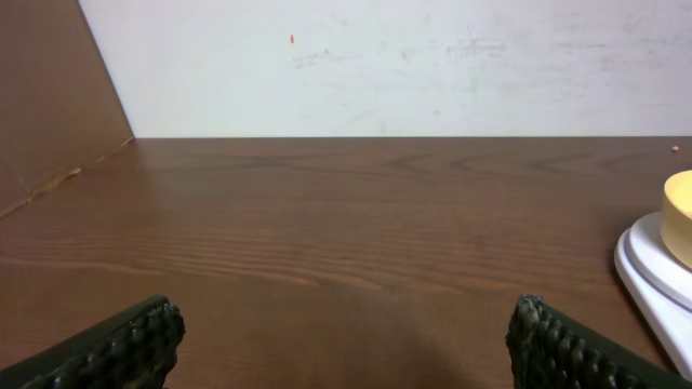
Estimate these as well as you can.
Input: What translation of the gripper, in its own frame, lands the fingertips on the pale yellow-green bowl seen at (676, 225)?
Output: Right: 24.2 centimeters, down: 6.0 centimeters and forward: 15.0 centimeters
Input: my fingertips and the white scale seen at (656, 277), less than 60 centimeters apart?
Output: Yes
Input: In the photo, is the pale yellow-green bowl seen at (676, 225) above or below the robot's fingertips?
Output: Above
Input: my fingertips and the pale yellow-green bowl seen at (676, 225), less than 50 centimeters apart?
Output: Yes
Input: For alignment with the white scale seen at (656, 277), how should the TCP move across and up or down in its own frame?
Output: Right: 23.2 centimeters and down: 9.8 centimeters
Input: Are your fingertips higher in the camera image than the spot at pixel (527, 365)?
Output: Yes
